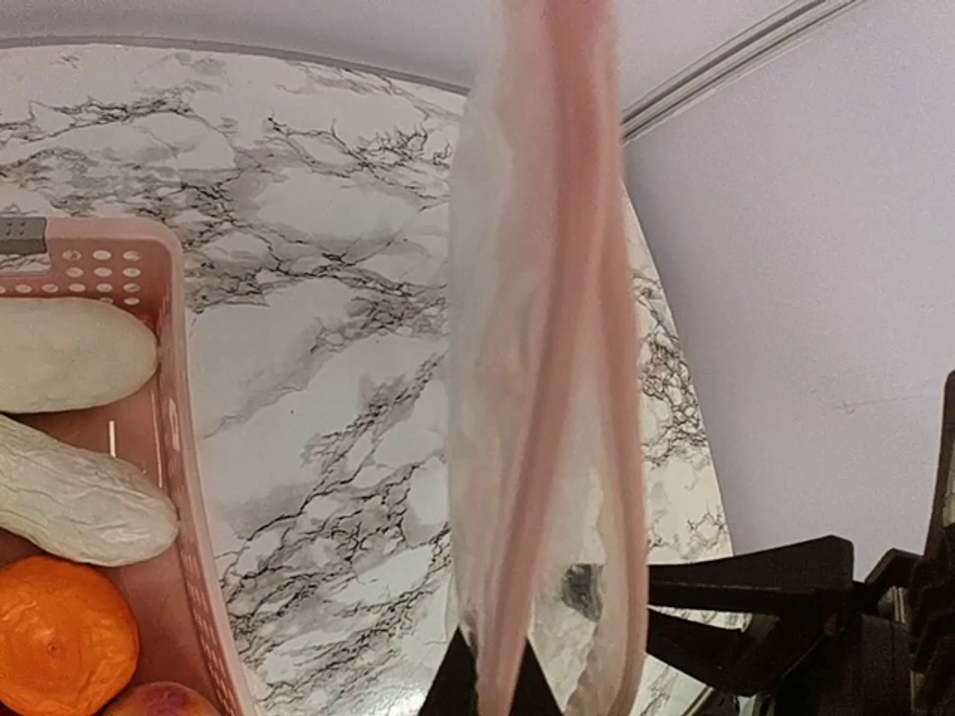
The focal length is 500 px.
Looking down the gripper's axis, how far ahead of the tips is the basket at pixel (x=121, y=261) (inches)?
About 4.9 inches

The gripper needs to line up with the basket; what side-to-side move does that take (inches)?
6.6 inches to the left

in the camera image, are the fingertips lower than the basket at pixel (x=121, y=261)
Yes

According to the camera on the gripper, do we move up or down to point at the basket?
Up

